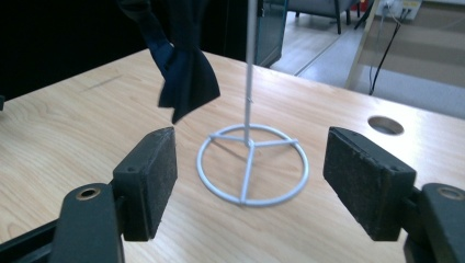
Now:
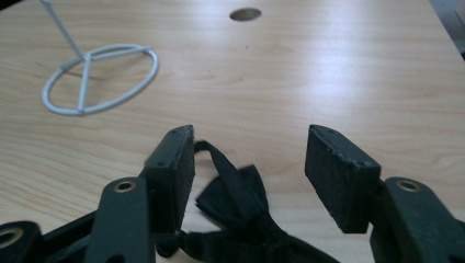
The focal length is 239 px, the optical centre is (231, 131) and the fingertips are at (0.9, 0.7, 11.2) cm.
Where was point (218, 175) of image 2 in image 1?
out of view
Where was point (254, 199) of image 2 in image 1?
out of view
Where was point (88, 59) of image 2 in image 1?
[252, 146]
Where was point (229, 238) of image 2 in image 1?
out of view
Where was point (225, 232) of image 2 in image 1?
out of view
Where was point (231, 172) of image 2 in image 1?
out of view
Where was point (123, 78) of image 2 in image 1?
[273, 169]
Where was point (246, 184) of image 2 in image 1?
out of view
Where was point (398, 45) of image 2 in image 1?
out of view
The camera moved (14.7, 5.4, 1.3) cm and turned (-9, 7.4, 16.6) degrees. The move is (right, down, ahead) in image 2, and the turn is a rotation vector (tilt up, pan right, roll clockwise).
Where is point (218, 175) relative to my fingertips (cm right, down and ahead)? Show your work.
In image 1: out of view, so can't triangulate
Depth by eye ≈ 16.3 cm
Right of the camera = (x - centre x) × depth / focal length = (218 - 231) × 16.3 / 239 = -0.9 cm
Down from the camera = (y - centre y) × depth / focal length = (175 - 131) × 16.3 / 239 = 3.0 cm
Offset = (right, down, depth) - fingertips = (-0.9, 3.0, 16.3) - (0.9, 0.7, 11.2) = (-1.8, 2.3, 5.1) cm
Between the fingers? no
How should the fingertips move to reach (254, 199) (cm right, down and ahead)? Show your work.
In image 1: out of view, so can't triangulate
Depth by eye ≈ 14.7 cm
Right of the camera = (x - centre x) × depth / focal length = (254 - 231) × 14.7 / 239 = 1.4 cm
Down from the camera = (y - centre y) × depth / focal length = (199 - 131) × 14.7 / 239 = 4.2 cm
Offset = (right, down, depth) - fingertips = (1.4, 4.2, 14.7) - (0.9, 0.7, 11.2) = (0.5, 3.5, 3.5) cm
Between the fingers? no
